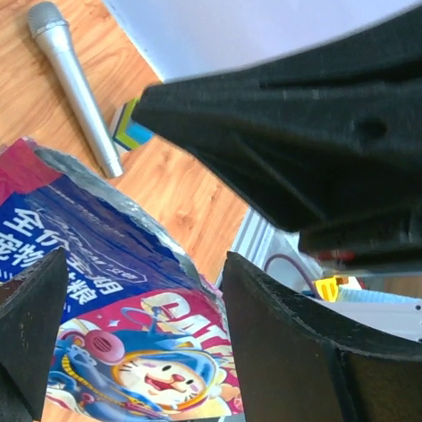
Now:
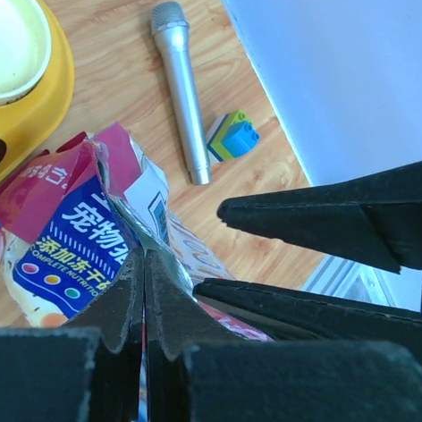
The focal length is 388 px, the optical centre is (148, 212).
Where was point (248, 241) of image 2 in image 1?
[171, 221]
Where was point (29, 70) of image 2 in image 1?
out of view
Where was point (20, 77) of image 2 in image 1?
out of view
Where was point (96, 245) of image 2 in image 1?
[19, 264]
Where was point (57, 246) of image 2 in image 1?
out of view
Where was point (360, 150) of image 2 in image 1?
hidden
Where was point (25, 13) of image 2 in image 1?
out of view
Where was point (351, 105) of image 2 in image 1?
hidden
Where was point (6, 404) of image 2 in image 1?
on the gripper
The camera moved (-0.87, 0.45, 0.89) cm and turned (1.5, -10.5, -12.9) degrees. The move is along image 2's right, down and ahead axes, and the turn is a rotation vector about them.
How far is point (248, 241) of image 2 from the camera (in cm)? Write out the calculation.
In image 1: (171, 221)
Lens distortion: small
Without the rotation = (171, 221) rotated by (-1.5, 10.5, 12.9) degrees = (240, 245)
Shift in x = 240 − 248 = -8 px, too small to triangulate
Estimated depth ≈ 58.1 cm
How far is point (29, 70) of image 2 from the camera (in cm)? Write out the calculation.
In image 1: out of view, so can't triangulate
Estimated depth ≈ 37.8 cm
